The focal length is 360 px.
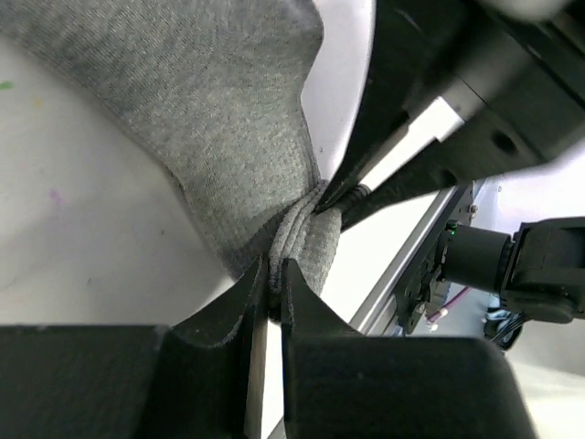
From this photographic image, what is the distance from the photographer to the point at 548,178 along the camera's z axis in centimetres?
56.3

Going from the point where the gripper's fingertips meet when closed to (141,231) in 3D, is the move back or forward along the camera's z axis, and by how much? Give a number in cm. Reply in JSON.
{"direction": "back", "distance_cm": 2.1}

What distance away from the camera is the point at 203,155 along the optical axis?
140 mm

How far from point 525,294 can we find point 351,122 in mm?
228

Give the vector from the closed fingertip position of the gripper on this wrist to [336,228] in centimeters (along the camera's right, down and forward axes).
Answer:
(2.7, -1.5, 1.9)

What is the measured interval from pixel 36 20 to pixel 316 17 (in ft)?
0.36

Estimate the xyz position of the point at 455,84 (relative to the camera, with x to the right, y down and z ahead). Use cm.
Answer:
(5.5, -4.5, 11.8)

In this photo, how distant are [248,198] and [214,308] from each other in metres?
0.07

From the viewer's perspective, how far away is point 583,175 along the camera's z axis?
529 millimetres

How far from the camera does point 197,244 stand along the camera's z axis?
14.9 cm

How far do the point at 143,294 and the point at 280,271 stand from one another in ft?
0.17

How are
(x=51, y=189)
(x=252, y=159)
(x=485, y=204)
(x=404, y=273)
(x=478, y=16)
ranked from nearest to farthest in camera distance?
(x=478, y=16) → (x=51, y=189) → (x=252, y=159) → (x=404, y=273) → (x=485, y=204)

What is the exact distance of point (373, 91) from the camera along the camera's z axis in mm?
120

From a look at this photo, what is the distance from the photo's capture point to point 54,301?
110mm

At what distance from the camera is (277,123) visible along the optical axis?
0.16 m

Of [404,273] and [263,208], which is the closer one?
[263,208]

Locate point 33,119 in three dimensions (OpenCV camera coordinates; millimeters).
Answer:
(-70, -28, 97)

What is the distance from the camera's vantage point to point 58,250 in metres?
0.11

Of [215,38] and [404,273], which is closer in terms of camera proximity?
[215,38]

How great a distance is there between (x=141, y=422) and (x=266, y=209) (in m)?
0.14

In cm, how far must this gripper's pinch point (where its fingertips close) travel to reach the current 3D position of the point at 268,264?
1.3

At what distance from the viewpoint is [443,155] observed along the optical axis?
11.2 cm

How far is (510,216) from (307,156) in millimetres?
595

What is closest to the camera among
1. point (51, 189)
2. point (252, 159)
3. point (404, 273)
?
point (51, 189)

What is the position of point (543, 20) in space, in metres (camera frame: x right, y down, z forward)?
(0.054, -0.043, 0.076)

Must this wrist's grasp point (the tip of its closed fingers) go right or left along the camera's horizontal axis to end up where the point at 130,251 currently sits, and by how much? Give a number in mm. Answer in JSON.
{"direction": "left", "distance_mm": 51}
